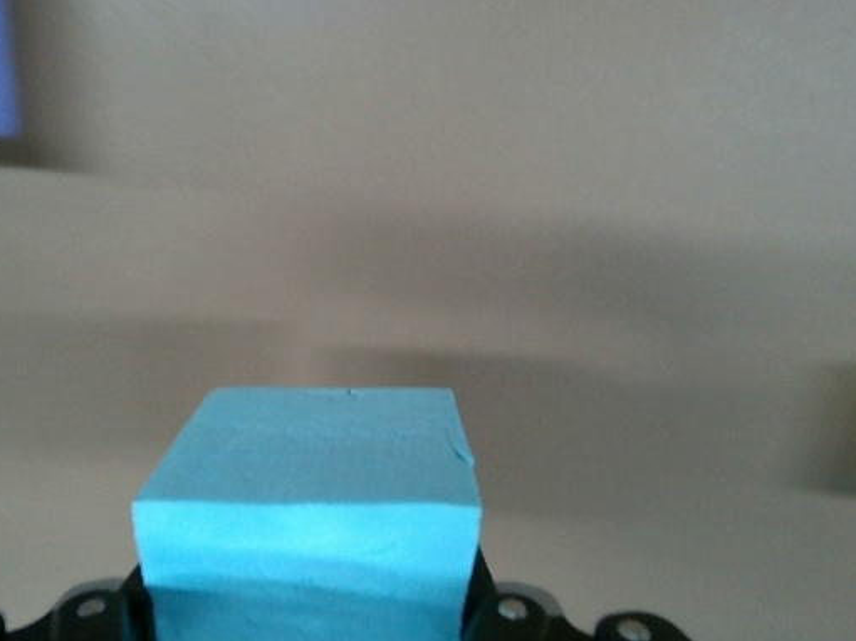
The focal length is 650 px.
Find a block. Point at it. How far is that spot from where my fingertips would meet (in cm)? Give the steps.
Where the fingertips would meet: at (325, 546), depth: about 16.4 cm
Block: at (306, 521), depth: about 11.2 cm
Ahead = object depth - fingertip depth = 11.2 - 16.4 = -5.2 cm
Right of the fingertips: about 0.0 cm
Down from the fingertips: about -2.3 cm
Straight-line distance = sqrt(ahead^2 + right^2 + down^2) = sqrt((-5.2)^2 + 0.0^2 + (-2.3)^2) = 5.7 cm
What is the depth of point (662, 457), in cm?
28.2
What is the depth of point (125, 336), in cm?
26.9
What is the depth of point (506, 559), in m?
0.298
